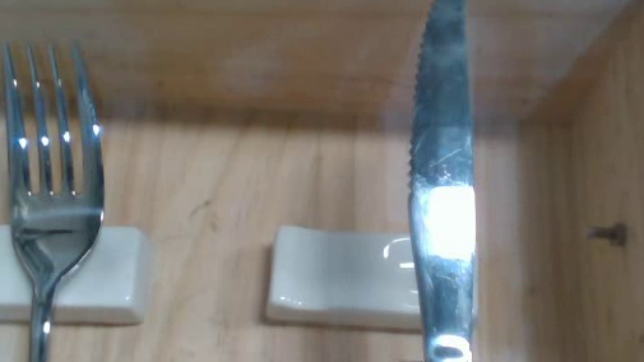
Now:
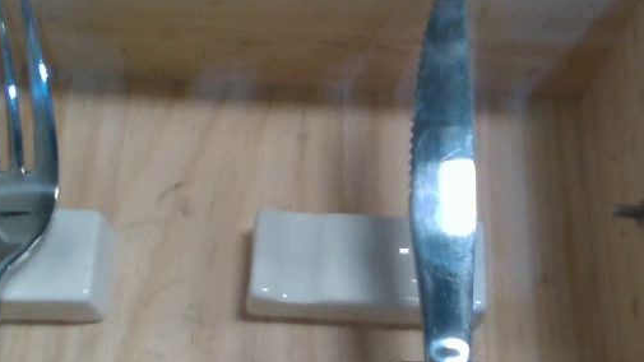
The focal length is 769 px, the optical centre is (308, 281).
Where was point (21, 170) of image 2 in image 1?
[72, 192]
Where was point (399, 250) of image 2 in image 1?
[402, 264]
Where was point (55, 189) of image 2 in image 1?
[101, 210]
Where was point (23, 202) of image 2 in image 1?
[72, 221]
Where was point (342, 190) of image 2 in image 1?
[353, 209]
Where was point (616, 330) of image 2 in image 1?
[595, 336]
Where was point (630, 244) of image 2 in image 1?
[607, 260]
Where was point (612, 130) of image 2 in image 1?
[595, 157]
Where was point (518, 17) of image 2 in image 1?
[510, 56]
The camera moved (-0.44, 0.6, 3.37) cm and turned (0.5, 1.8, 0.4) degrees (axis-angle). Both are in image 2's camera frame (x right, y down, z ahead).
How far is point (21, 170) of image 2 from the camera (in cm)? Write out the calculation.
Same point in image 1: (72, 192)
Lens distortion: small
Corrected for the turn = (72, 192) rotated by (-0.5, -1.8, -0.4) degrees = (45, 200)
Parallax in y = 200 - 170 = 30 px
Pixels from centre = 200 - 281 = -81 px
Depth = (focal length * move down - pixels from centre * move ahead) / parallax = (769 * 0.6 - (-81) * 3.37) / 30 = (461.4 - (-272.97)) / 30 = 734.37 / 30 = 24.5 cm
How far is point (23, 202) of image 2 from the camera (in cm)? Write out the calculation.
Same point in image 1: (72, 221)
Lens distortion: small
Corrected for the turn = (72, 221) rotated by (-0.5, -1.8, -0.4) degrees = (45, 229)
Parallax in y = 229 - 202 = 27 px
Pixels from centre = 229 - 281 = -52 px
Depth = (focal length * move down - pixels from centre * move ahead) / parallax = (769 * 0.6 - (-52) * 3.37) / 27 = (461.4 - (-175.24)) / 27 = 636.64 / 27 = 23.6 cm
